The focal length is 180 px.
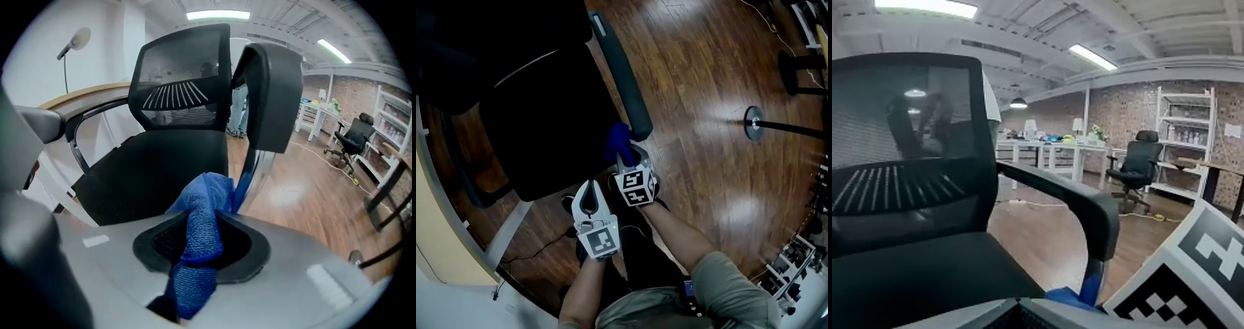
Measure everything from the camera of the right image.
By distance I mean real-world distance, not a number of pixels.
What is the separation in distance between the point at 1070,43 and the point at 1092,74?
1.113 meters

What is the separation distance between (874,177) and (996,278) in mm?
357

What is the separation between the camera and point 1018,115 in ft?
20.809

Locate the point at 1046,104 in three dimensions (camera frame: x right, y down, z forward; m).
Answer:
(0.271, -1.961, 6.104)

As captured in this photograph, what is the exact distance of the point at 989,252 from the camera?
0.404m

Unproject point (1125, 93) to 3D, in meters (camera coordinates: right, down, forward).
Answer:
(2.104, -1.781, 4.402)

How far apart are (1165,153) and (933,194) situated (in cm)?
432.4

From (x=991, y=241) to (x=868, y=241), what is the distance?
328 mm

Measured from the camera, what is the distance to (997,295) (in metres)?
0.277

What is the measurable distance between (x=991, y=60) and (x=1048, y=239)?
4126 mm

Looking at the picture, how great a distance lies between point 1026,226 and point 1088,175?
3.370 m

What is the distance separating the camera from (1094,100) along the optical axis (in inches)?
199.77

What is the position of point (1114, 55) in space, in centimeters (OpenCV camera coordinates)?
(171.4, -249.1, 396.5)

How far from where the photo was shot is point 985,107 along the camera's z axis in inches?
19.51

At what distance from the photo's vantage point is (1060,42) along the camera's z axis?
3.829 metres

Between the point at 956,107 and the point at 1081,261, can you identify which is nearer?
the point at 956,107

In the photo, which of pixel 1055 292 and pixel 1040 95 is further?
pixel 1040 95

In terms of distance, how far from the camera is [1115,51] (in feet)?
12.444

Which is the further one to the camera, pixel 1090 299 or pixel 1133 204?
pixel 1133 204

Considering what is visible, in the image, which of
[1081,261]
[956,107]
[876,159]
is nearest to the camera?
[876,159]

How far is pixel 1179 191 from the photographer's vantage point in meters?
2.959

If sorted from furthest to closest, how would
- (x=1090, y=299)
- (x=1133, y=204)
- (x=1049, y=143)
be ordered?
(x=1049, y=143), (x=1133, y=204), (x=1090, y=299)

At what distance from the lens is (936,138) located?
0.417m
